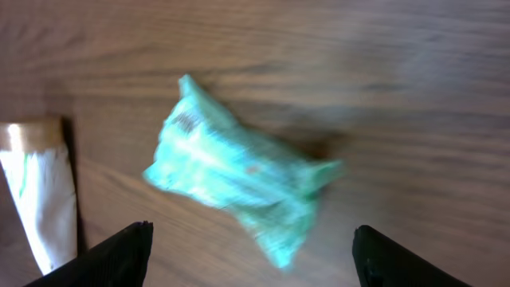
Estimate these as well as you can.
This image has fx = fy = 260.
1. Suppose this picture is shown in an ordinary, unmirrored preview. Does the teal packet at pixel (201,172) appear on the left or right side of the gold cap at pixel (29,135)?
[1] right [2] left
[1]
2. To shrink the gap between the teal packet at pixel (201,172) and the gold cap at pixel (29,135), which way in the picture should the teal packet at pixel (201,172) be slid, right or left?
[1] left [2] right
[1]
